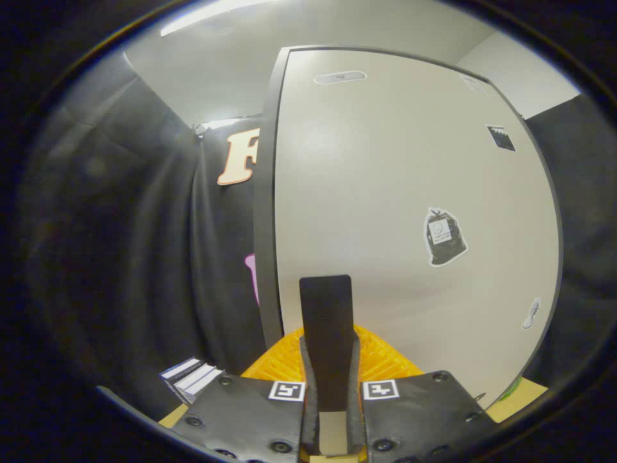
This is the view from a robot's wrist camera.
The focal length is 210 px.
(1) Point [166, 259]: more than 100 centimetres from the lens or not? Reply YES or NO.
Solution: NO
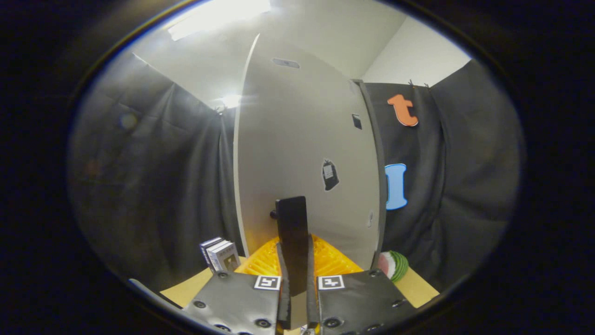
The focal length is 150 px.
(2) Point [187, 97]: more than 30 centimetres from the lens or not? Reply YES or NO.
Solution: YES
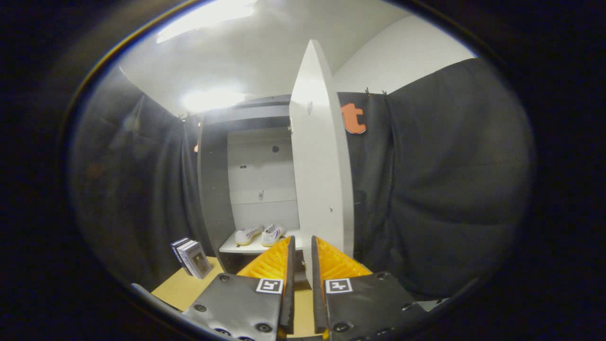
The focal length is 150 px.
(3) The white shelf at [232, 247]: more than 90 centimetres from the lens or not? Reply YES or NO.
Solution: NO
